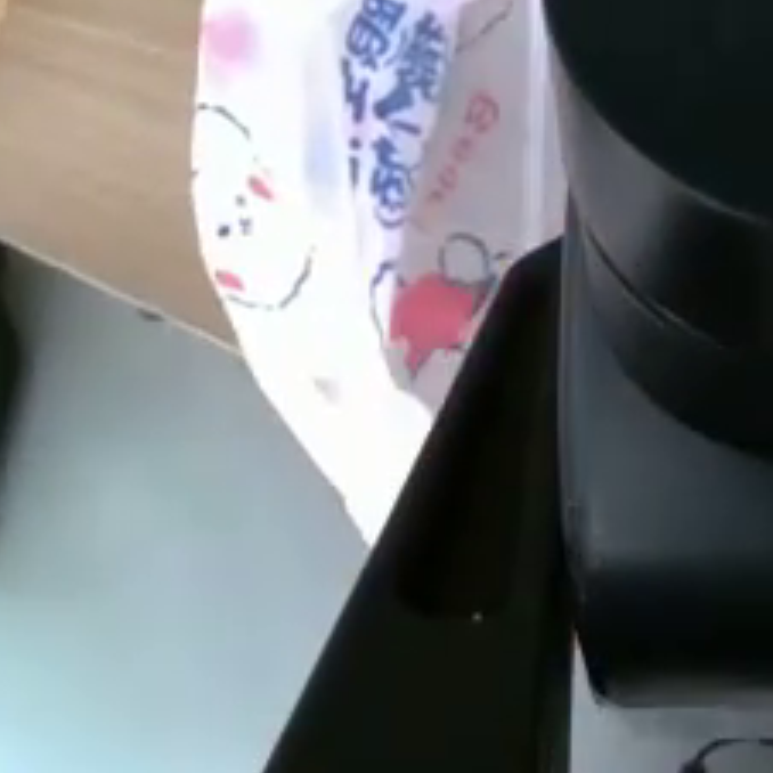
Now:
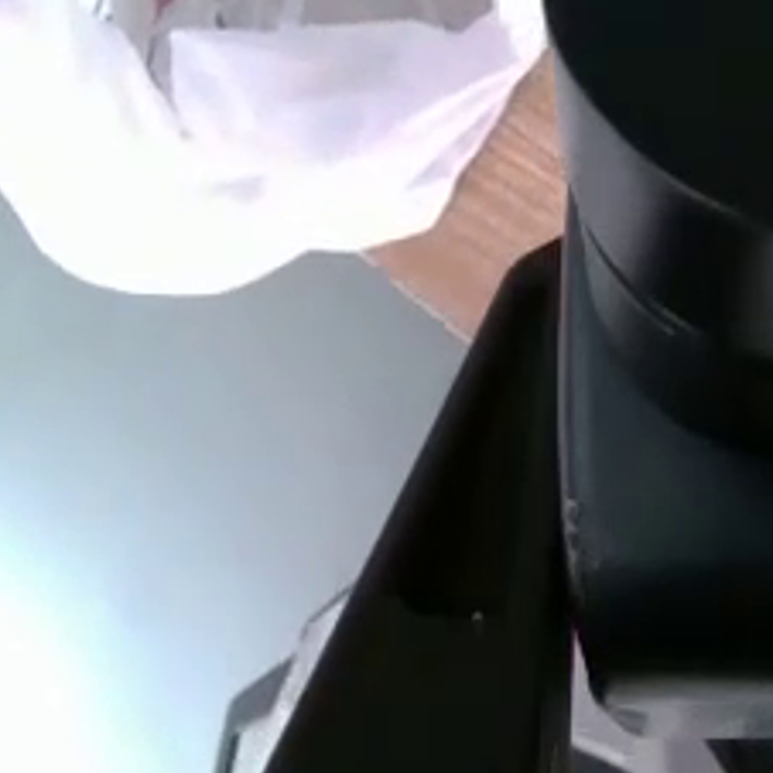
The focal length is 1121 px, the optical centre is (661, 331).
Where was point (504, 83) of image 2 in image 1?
hidden
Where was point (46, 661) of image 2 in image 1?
out of view
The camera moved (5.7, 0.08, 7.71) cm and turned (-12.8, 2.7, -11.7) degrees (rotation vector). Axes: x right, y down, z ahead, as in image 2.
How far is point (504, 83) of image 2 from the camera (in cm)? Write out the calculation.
Same point in image 1: hidden, so can't triangulate
Depth by eye ≈ 30.1 cm
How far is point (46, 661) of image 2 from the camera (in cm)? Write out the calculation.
Same point in image 1: out of view, so can't triangulate
Depth by eye ≈ 144.0 cm
